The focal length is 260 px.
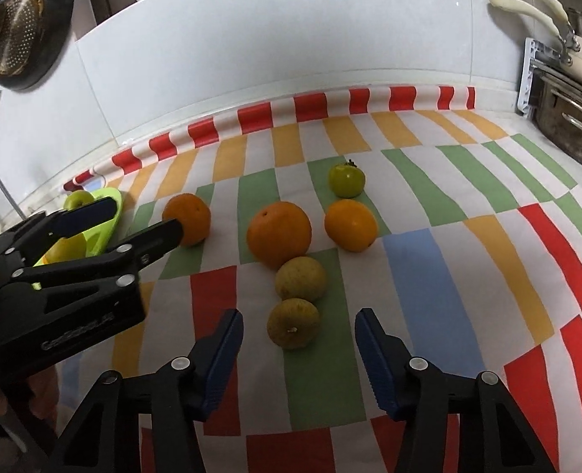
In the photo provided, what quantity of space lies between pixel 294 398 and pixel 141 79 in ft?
1.31

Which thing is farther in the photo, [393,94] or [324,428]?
[393,94]

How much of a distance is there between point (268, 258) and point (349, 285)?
2.03 inches

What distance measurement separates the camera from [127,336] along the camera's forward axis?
0.15 metres

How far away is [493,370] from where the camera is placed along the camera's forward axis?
0.09 m

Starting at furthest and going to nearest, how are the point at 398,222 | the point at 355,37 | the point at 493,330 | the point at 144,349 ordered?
1. the point at 355,37
2. the point at 398,222
3. the point at 144,349
4. the point at 493,330

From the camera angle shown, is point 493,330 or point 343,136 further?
point 343,136

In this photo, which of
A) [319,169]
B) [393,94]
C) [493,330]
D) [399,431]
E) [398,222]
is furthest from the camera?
[393,94]

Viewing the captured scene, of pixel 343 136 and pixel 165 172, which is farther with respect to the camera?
pixel 165 172

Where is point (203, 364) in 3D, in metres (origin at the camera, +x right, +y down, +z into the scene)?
(-0.029, 0.041, 0.074)

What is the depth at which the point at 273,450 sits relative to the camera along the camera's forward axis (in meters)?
0.09

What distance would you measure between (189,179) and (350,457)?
295 millimetres

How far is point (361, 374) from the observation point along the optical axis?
0.371 ft

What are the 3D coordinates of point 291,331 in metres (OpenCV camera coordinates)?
(0.000, 0.044, 0.115)

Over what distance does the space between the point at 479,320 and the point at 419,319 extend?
0.04 m

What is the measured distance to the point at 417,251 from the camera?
0.518 feet

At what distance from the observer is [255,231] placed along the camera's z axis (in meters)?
0.16

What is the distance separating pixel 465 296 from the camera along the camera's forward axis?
127 mm

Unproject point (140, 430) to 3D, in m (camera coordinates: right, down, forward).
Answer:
(-0.091, 0.114, 0.101)

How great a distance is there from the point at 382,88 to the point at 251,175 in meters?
0.22

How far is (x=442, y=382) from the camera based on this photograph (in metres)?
0.06

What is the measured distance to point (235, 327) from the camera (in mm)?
99

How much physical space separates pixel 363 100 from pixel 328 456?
1.223 ft
